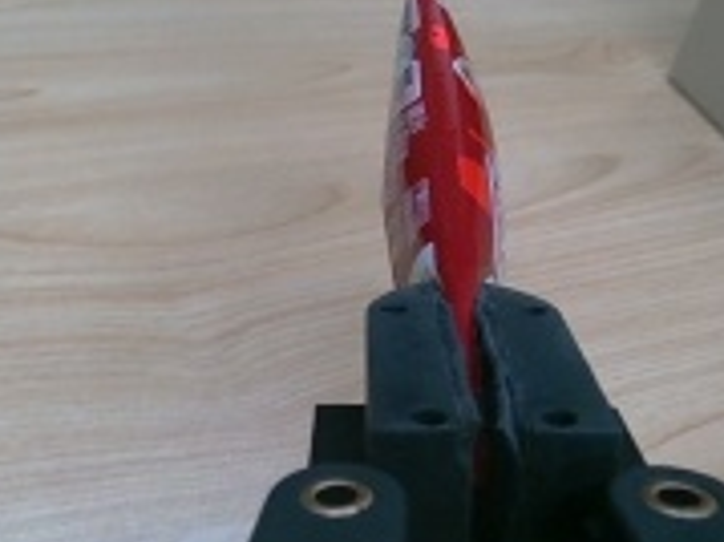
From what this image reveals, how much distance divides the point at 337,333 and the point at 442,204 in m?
0.084

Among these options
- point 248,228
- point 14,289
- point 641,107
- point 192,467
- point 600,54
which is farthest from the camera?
point 600,54

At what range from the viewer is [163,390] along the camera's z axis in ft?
0.619

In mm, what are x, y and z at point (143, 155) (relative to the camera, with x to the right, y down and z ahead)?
(-60, -32, 244)

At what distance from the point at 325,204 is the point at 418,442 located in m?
0.169

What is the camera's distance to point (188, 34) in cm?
29.3

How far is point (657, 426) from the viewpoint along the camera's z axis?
202 millimetres

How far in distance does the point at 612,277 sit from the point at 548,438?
0.555 feet

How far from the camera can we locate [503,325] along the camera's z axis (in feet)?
0.323

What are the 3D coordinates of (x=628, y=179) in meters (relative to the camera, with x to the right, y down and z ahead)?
(0.082, -0.028, 0.272)

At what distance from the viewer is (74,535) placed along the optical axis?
0.162 metres

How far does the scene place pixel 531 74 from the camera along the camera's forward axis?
30.8 centimetres

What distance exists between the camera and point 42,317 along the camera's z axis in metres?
0.198

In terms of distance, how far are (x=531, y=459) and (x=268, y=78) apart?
22.3 centimetres

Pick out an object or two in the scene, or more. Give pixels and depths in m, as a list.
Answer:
- red sachet [442,155]: 0.139 m

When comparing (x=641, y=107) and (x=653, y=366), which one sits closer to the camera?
(x=653, y=366)

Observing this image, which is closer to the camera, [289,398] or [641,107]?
[289,398]

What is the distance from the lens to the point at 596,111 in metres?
0.297
